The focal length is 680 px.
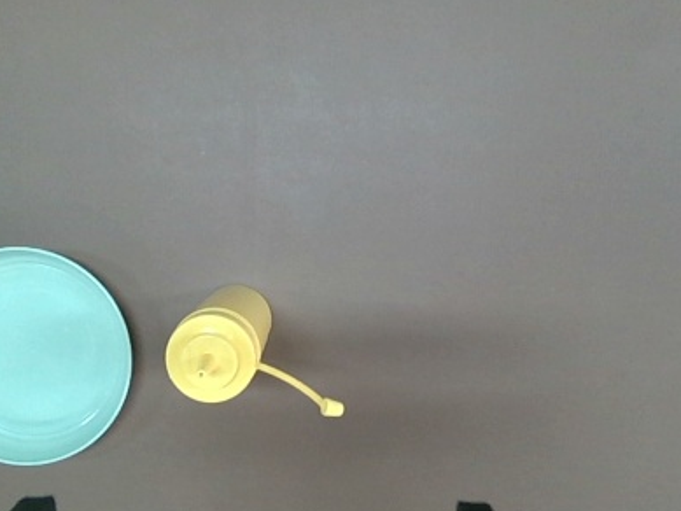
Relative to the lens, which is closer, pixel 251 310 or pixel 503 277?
pixel 251 310

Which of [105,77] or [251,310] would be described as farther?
[105,77]

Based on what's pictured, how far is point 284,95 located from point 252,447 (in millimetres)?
324

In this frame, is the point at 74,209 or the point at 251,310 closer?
the point at 251,310

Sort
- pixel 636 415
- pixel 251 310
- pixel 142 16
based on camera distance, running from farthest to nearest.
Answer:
pixel 636 415
pixel 142 16
pixel 251 310

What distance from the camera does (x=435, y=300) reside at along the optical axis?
62.2cm

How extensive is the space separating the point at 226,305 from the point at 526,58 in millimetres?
345

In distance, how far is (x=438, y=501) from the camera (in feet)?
2.08

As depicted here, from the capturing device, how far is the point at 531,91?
61.3cm

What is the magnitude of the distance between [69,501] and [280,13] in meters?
0.49

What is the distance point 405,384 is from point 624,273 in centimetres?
22.3

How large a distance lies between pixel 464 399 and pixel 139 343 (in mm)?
305

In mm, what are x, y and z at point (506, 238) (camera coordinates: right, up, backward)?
(150, 15, -621)

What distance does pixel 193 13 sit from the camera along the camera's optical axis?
597mm

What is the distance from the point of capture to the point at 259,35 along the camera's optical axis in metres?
0.60

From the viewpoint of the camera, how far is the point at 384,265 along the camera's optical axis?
0.62 metres

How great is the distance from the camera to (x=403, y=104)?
61.0cm

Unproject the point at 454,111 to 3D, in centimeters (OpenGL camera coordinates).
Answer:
(10.1, 12.8, -61.2)

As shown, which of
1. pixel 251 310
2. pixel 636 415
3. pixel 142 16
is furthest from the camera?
pixel 636 415

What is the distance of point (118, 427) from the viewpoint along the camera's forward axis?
619 mm

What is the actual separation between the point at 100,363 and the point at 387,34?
0.39 meters

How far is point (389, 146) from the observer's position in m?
0.61

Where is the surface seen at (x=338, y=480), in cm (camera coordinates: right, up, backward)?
(-0.2, -21.1, -63.0)
